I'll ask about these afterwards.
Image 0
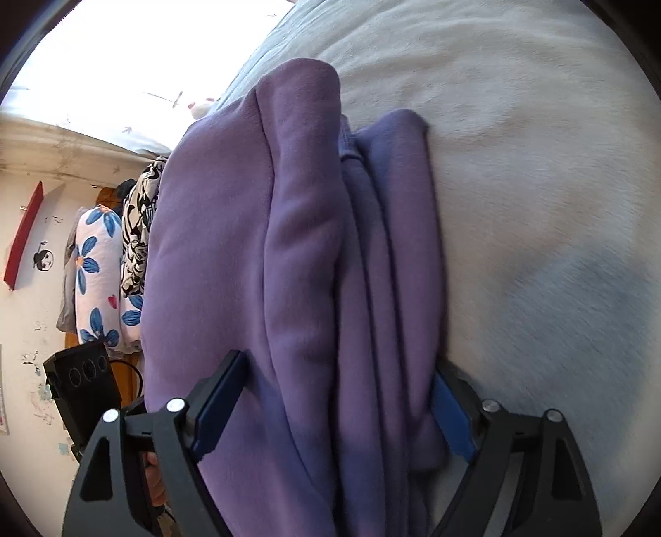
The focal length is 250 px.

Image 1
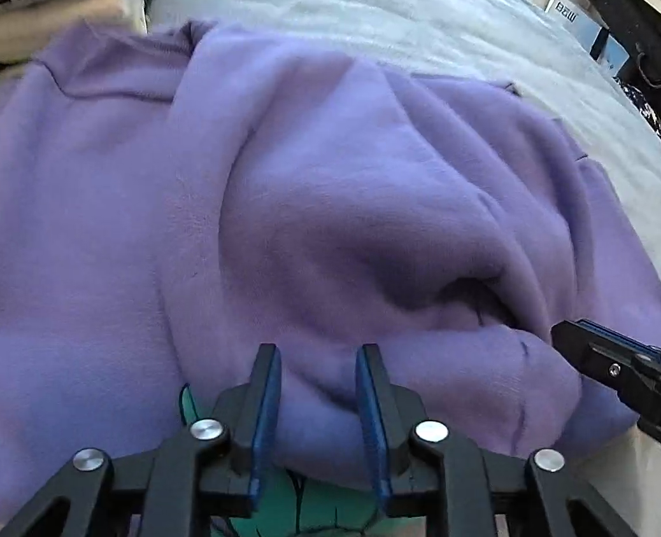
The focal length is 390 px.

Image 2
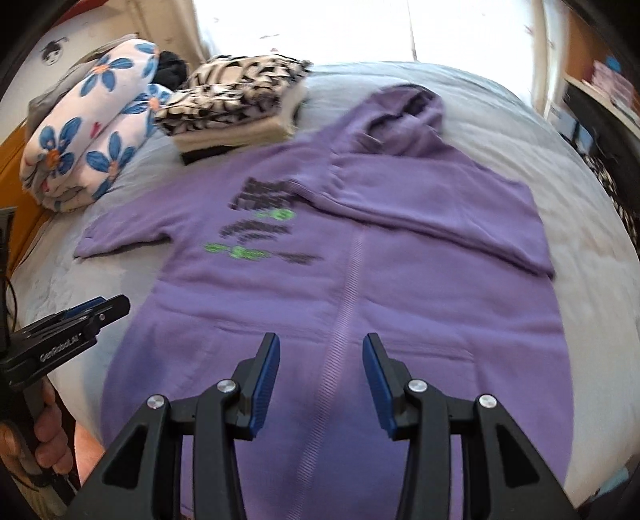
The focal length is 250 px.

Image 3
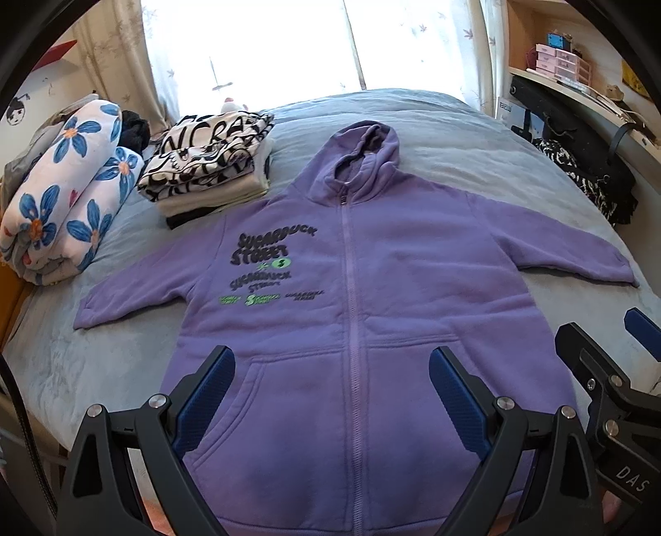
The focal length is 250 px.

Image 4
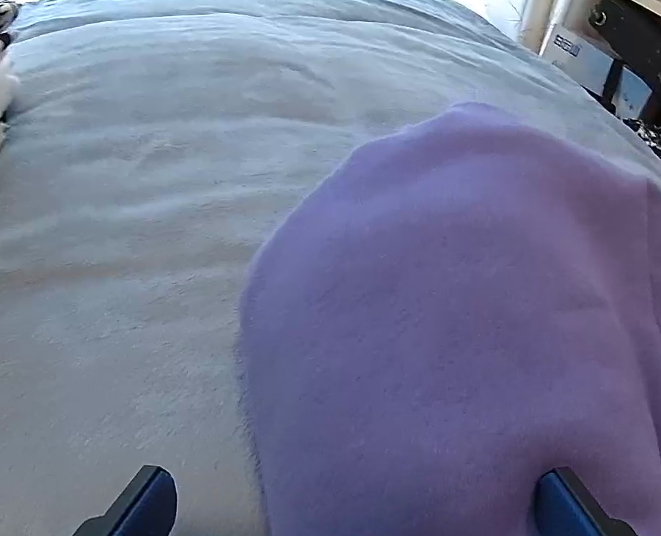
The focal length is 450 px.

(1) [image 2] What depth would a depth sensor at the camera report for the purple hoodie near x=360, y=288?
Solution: 22.9 centimeters.
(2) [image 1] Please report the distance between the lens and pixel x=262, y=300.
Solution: 13.1 centimeters.
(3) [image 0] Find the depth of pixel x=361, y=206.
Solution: 10.6 centimeters.
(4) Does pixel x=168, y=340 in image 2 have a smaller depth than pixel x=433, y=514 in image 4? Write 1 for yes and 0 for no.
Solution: 0
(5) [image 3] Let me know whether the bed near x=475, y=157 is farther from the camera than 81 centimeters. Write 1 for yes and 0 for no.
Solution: 0
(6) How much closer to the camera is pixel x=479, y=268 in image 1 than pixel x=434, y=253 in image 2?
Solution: 10.9 centimeters.
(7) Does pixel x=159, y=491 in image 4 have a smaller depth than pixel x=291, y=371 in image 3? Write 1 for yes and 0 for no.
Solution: 1
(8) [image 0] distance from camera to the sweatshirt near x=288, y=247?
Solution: 8.7 centimeters.
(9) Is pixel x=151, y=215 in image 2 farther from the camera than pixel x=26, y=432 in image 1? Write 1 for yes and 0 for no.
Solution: 1
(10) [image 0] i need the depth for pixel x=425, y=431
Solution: 8.9 centimeters.
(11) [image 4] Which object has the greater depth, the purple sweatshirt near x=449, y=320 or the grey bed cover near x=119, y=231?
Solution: The grey bed cover.
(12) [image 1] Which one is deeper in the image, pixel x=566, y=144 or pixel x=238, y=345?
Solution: Pixel x=566, y=144.
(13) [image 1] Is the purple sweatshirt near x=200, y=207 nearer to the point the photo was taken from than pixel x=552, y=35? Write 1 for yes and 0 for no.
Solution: 1
